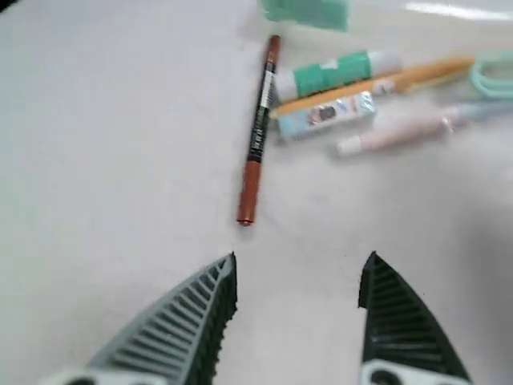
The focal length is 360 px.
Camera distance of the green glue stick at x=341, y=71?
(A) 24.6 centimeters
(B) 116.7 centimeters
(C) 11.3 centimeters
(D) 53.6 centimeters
(A) 24.6 centimeters
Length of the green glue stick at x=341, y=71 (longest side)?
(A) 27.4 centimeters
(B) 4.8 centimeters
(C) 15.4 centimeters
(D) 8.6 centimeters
(D) 8.6 centimeters
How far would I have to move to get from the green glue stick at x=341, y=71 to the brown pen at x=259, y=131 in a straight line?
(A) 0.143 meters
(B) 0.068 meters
(B) 0.068 meters
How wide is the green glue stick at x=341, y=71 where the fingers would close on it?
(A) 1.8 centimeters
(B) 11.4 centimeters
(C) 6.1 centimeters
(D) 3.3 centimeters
(A) 1.8 centimeters
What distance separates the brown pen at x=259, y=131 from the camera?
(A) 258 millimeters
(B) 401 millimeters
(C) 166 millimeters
(A) 258 millimeters
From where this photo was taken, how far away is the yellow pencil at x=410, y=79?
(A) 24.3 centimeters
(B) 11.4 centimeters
(A) 24.3 centimeters
